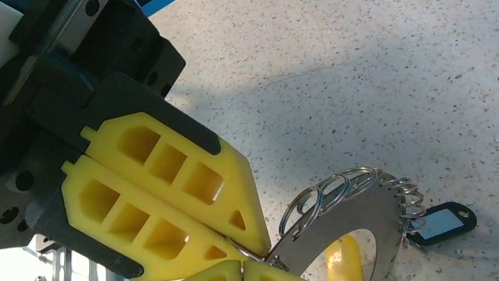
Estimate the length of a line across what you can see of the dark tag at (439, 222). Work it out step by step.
Physical size: about 2.3 cm
Opposite edges: (434, 206), (446, 240)
Apparent size = sqrt((446 - 434)^2 + (240 - 206)^2) = 36 px
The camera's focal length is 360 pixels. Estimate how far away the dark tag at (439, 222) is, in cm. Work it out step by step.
Distance = focal length * physical size / apparent size = 360 * 2.3 / 36 = 23.0 cm
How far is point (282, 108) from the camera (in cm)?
34.5
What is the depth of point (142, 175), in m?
0.110
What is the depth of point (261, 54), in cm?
40.5
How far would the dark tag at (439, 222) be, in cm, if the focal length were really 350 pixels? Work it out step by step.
Distance = focal length * physical size / apparent size = 350 * 2.3 / 36 = 22.4 cm
